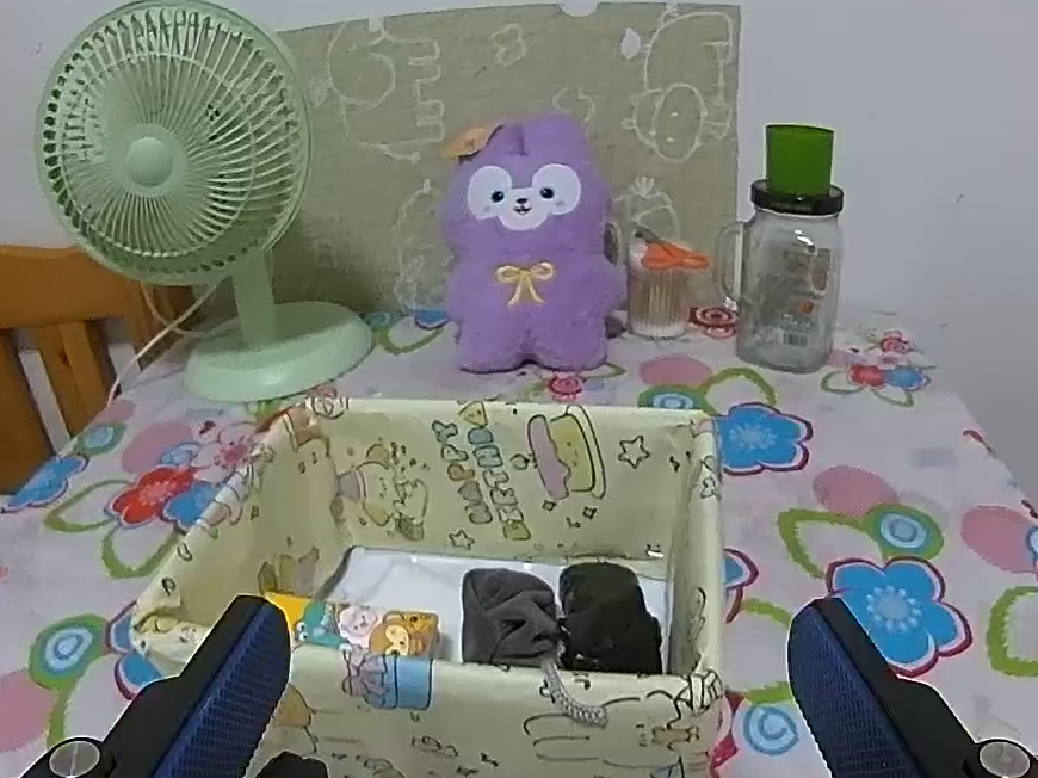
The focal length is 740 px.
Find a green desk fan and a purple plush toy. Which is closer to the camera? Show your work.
Green desk fan: pixel (174, 134), depth ≈ 41.8 cm
Purple plush toy: pixel (526, 209), depth ≈ 55.9 cm
Compare the depths: 41.8 < 55.9
Answer: green desk fan
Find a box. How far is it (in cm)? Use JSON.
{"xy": [473, 479], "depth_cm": 34.1}
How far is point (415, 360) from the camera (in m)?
0.61
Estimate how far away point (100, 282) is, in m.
0.68
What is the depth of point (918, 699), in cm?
8.1
